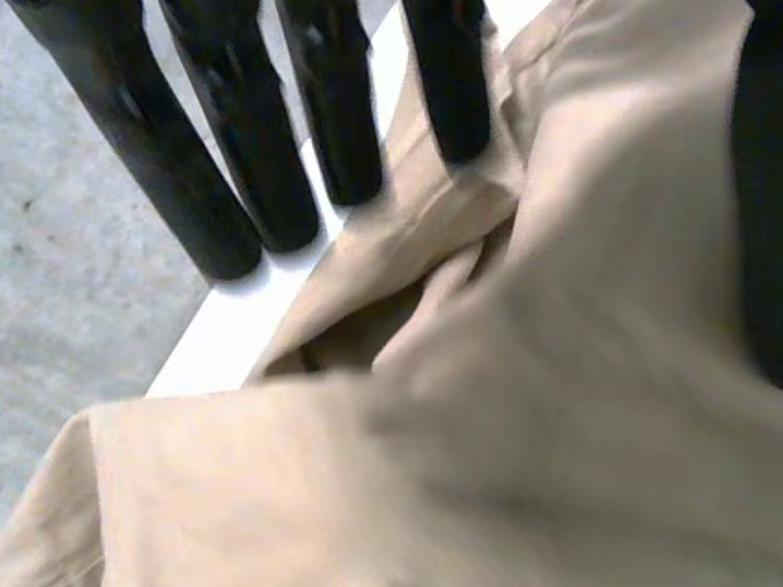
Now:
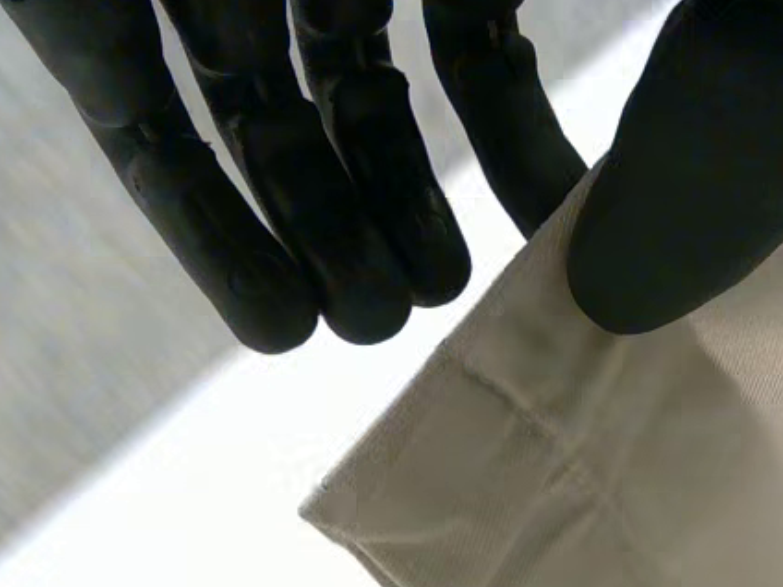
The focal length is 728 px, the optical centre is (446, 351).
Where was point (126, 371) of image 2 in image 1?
out of view
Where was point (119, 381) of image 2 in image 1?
out of view
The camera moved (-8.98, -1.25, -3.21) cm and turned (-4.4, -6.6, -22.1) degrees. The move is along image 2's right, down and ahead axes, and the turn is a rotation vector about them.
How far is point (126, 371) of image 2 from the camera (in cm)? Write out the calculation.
In image 1: out of view, so can't triangulate
Depth by eye ≈ 62.7 cm
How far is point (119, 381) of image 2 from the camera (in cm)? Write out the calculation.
In image 1: out of view, so can't triangulate
Depth by eye ≈ 62.5 cm
